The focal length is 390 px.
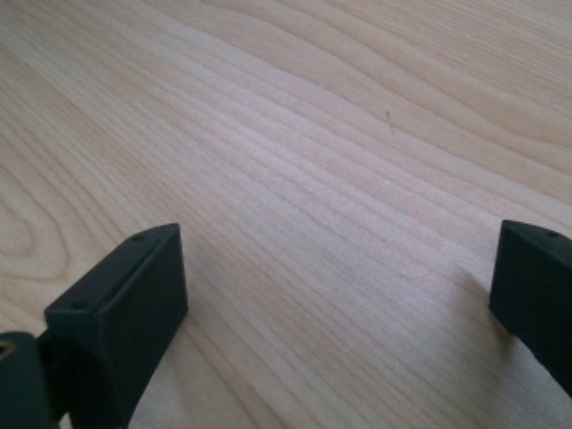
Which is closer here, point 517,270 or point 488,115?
point 517,270

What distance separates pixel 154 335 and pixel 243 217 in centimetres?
4.8

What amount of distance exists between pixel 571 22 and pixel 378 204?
0.122 meters

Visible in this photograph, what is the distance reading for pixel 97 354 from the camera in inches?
2.32

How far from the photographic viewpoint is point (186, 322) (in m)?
0.101

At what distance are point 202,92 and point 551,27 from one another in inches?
5.53

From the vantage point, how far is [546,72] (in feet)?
0.453

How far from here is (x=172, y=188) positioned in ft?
0.395

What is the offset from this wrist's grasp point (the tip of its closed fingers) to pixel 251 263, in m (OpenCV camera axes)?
(-0.024, 0.007, -0.004)

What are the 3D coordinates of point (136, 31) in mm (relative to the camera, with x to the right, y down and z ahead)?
(-59, -73, 158)

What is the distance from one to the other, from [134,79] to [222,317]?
0.095m

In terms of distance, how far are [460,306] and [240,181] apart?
0.236ft

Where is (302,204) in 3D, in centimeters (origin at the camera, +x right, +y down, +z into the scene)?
(0.5, -0.3, 11.6)

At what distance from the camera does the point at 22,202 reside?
0.393ft

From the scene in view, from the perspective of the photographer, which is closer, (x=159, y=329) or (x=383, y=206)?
(x=159, y=329)

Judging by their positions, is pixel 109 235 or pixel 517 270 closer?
pixel 517 270

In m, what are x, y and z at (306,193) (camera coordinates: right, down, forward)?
(0.006, -0.006, 0.117)

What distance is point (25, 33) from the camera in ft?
0.522

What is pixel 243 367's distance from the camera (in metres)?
0.094

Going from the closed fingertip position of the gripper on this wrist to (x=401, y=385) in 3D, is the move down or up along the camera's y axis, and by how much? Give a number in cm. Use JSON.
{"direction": "down", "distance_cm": 3.4}

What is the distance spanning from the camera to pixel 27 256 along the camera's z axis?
0.364 feet

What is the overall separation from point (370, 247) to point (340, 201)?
0.67 inches

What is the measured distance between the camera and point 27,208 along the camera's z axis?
0.119 m

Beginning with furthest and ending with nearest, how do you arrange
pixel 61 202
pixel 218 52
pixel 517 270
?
pixel 218 52, pixel 61 202, pixel 517 270

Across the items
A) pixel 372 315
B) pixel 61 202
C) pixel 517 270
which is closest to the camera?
pixel 517 270

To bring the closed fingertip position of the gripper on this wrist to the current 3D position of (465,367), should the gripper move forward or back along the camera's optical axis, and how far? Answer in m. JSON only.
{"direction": "back", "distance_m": 0.020}

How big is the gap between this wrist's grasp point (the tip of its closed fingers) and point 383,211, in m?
0.016
